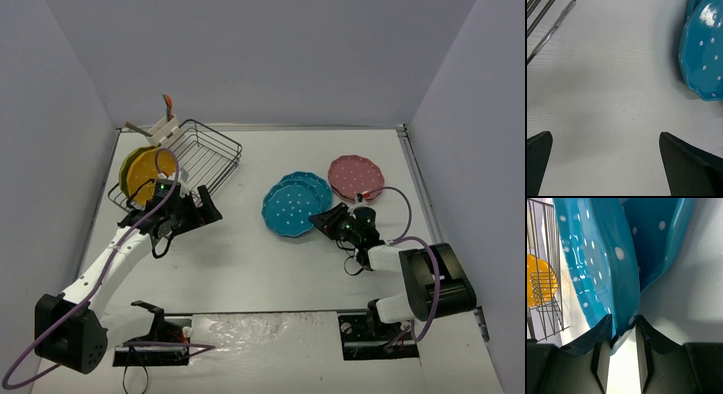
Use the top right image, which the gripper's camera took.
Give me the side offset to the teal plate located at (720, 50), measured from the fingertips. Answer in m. For the teal plate located at (720, 50): 0.195 metres right.
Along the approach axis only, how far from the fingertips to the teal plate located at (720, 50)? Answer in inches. The teal plate located at (720, 50): 8.3 inches.
